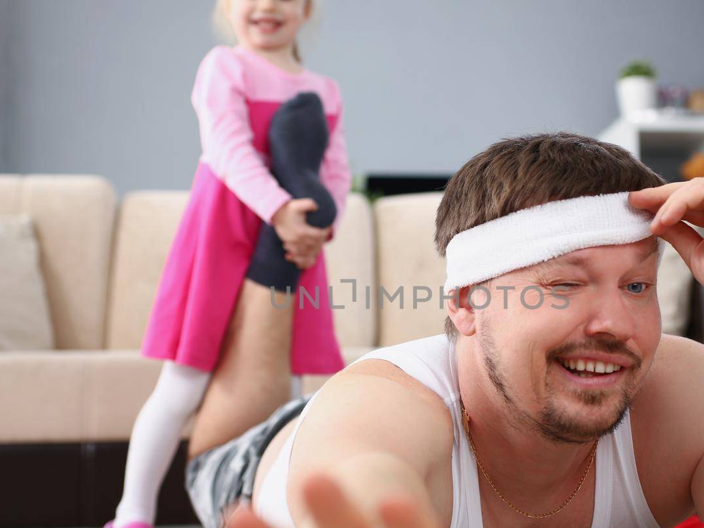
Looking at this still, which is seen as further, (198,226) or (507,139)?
(198,226)

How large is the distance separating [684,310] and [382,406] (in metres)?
1.75

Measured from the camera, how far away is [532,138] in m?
1.06

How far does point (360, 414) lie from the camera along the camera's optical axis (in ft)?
2.71

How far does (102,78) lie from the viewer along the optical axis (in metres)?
4.14

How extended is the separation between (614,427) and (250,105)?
3.91ft

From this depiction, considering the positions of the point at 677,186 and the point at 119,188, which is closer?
the point at 677,186

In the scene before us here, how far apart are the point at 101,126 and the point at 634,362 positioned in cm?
361

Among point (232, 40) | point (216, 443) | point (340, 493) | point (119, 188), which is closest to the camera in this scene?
point (340, 493)

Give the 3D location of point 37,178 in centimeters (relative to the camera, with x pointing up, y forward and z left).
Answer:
(29, 308, 108)

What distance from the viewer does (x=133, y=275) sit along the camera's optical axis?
299 centimetres

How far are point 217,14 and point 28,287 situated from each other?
44.4 inches

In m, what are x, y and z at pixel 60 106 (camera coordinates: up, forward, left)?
(0.72, 4.11, 1.33)

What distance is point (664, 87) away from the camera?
4183 mm

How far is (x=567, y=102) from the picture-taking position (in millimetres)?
4255

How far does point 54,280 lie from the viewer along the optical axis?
115 inches

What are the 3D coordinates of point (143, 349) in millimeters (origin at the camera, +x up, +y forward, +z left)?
(-177, 1821, 428)

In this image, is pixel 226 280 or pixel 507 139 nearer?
pixel 507 139

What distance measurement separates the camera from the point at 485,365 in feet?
3.21

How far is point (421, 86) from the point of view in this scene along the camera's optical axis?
14.0ft

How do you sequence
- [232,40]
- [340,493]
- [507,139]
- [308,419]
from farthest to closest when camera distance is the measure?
[232,40]
[507,139]
[308,419]
[340,493]

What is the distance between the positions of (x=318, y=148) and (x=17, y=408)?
0.98 metres

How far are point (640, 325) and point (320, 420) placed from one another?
1.15 feet
